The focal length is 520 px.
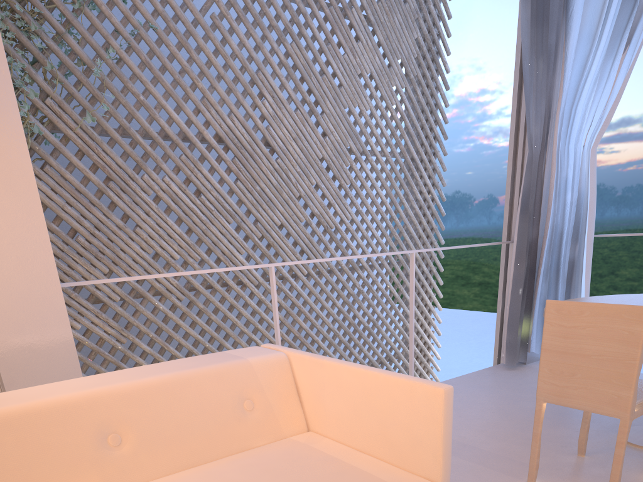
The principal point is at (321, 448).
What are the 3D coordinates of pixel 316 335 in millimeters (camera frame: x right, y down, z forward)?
(-35, -830, 3785)

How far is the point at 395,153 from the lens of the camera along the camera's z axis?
150 inches

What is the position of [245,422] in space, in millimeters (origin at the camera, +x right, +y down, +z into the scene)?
(-137, -48, 936)

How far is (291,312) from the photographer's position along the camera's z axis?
3488 millimetres

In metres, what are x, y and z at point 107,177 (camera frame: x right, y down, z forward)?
(-1.06, -1.35, 2.57)

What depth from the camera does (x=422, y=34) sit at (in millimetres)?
3824

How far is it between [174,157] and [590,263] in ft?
6.93

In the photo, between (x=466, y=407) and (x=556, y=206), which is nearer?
(x=466, y=407)

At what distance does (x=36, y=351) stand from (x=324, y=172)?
2.91 meters

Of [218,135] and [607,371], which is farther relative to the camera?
[218,135]

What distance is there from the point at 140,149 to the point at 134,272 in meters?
1.66

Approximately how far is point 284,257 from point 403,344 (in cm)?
146

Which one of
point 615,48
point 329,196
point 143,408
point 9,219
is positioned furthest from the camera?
point 329,196

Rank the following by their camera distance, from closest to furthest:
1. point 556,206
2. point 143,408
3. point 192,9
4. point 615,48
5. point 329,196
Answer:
point 143,408, point 615,48, point 556,206, point 192,9, point 329,196

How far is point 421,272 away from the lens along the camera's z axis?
14.7 feet

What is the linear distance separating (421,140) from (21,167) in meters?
3.79

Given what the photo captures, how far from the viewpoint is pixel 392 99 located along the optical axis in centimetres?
365

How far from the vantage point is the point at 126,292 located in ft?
13.0

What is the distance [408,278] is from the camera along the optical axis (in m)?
4.34

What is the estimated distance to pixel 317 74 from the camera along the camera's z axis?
3.18m

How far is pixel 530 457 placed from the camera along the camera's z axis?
117cm

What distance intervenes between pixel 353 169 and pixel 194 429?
3333 millimetres

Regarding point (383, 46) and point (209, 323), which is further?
point (383, 46)
